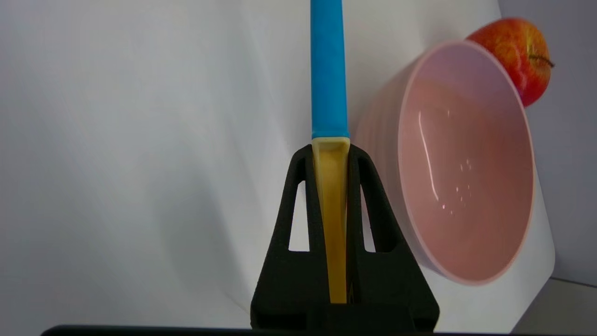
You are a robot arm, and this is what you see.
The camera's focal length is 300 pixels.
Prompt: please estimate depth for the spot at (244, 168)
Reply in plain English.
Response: From the viewpoint of this photo, the spot at (244, 168) is 9.5 in away.

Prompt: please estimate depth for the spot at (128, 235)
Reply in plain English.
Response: From the viewpoint of this photo, the spot at (128, 235) is 7.7 in away.

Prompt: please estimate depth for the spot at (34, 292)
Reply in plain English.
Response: From the viewpoint of this photo, the spot at (34, 292) is 6.7 in away.

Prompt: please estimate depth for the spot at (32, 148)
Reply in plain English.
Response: From the viewpoint of this photo, the spot at (32, 148) is 6.9 in away.

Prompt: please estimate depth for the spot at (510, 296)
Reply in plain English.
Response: From the viewpoint of this photo, the spot at (510, 296) is 17.7 in away.

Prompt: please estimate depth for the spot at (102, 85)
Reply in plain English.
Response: From the viewpoint of this photo, the spot at (102, 85) is 7.7 in away.

